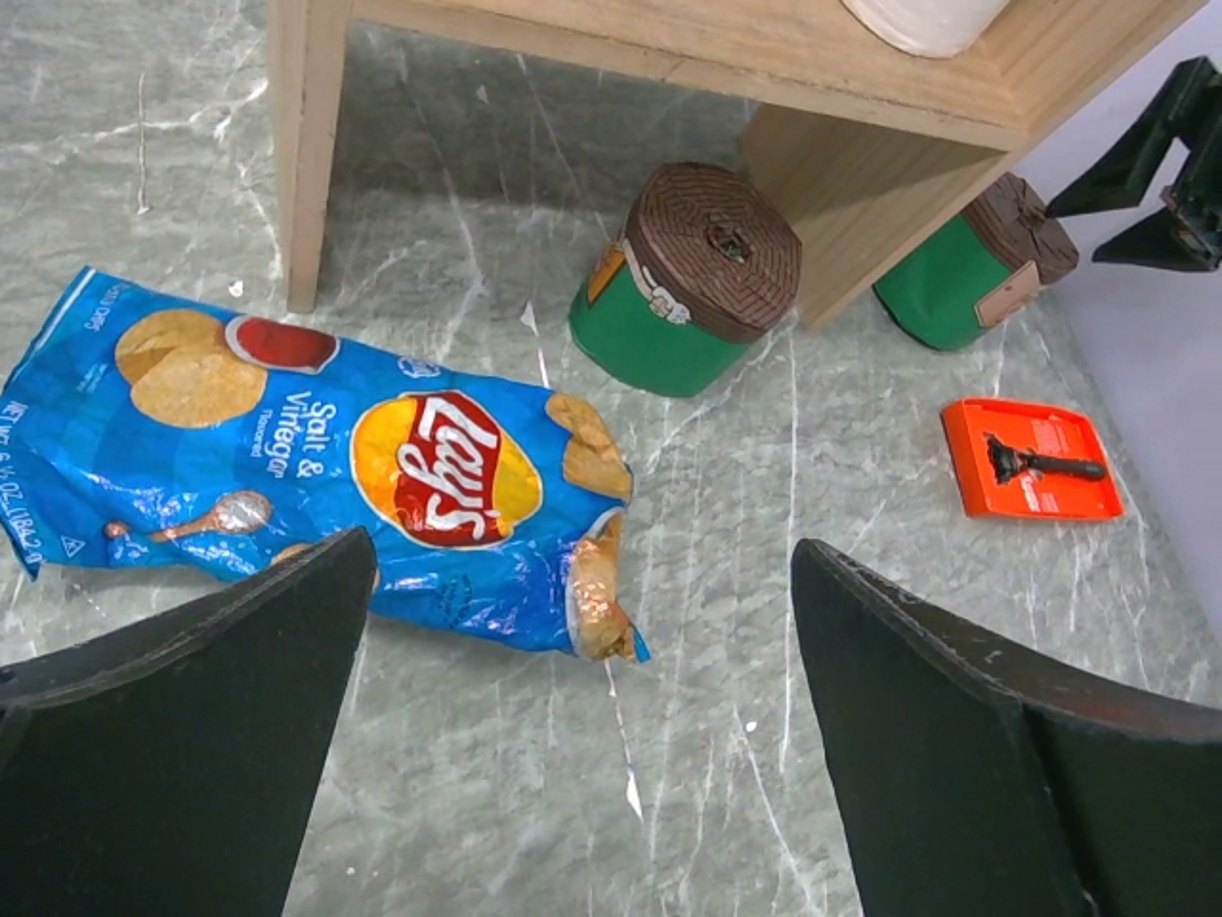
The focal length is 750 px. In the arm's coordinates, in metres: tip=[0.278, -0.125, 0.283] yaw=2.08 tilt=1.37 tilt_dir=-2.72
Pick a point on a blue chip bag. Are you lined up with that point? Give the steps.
Blue chip bag: at (316, 469)
Where the gripper would land if it went straight down: (376, 721)
Error right in the image ≈ -0.052 m
Error up in the image ≈ 0.102 m
Image right, in the arm's axes = (cos(yaw), sin(yaw)) = (cos(2.08), sin(2.08)) = (-0.487, 0.873)
Image up, in the arm's axes = (-sin(yaw), cos(yaw)) = (-0.873, -0.487)
Move = error right × image right + error up × image up = -0.052 × (-0.487, 0.873) + 0.102 × (-0.873, -0.487) = (-0.064, -0.095) m
Target = tip + move = (0.278, -0.125) + (-0.064, -0.095) = (0.214, -0.220) m
Distance to move = √((-0.064)² + (-0.095)²) = 0.115 m
Lined up (within 0.02 m)? 0.115 ≥ 0.02, so no
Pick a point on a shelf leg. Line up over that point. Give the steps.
Shelf leg: at (306, 153)
Where the gripper would land if it went straight down: (376, 721)
Error right in the image ≈ -0.083 m
Error up in the image ≈ 0.216 m
Image right, in the arm's axes = (cos(yaw), sin(yaw)) = (cos(2.08), sin(2.08)) = (-0.487, 0.873)
Image up, in the arm's axes = (-sin(yaw), cos(yaw)) = (-0.873, -0.487)
Move = error right × image right + error up × image up = -0.083 × (-0.487, 0.873) + 0.216 × (-0.873, -0.487) = (-0.148, -0.178) m
Target = tip + move = (0.278, -0.125) + (-0.148, -0.178) = (0.130, -0.303) m
Distance to move = √((-0.148)² + (-0.178)²) = 0.231 m
Lined up before the move (within 0.02 m)? 0.231 ≥ 0.02, so no
